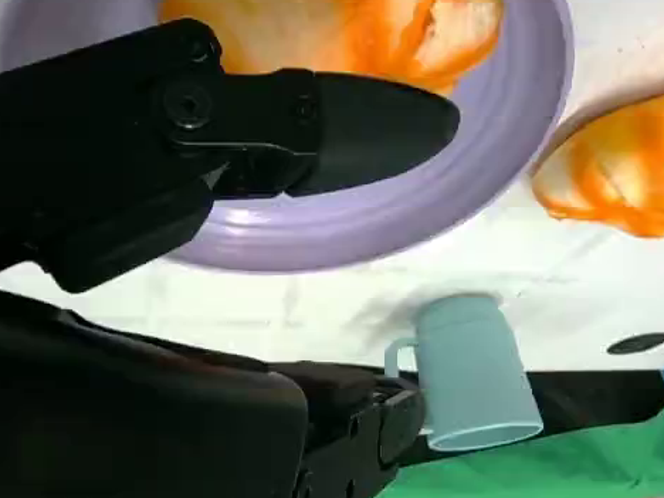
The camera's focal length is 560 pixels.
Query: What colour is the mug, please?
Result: Light blue
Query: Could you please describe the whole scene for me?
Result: A black robotic gripper reaches in from the left over a white surface. Beneath it is a round purple dish holding something orange and pale, with a similar orange and pale item off to the right. A light blue mug lies near the bottom, next to some green material.
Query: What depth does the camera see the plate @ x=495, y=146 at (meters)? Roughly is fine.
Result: 0.24 meters
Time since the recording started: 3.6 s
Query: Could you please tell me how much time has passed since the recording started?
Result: 3.6 seconds
